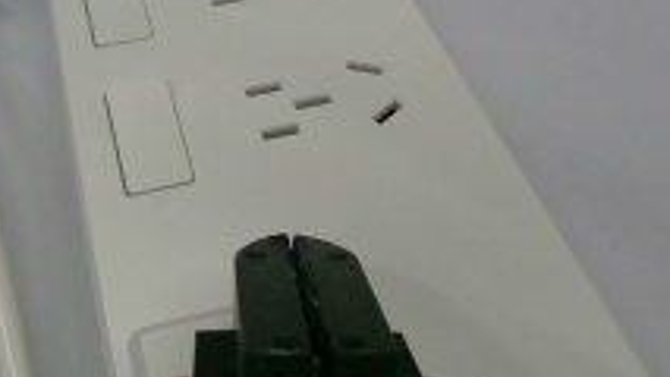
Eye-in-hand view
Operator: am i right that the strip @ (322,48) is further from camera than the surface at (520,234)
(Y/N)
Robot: Y
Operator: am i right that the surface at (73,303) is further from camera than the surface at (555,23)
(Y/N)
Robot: N
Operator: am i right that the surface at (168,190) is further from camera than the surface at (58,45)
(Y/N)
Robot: N
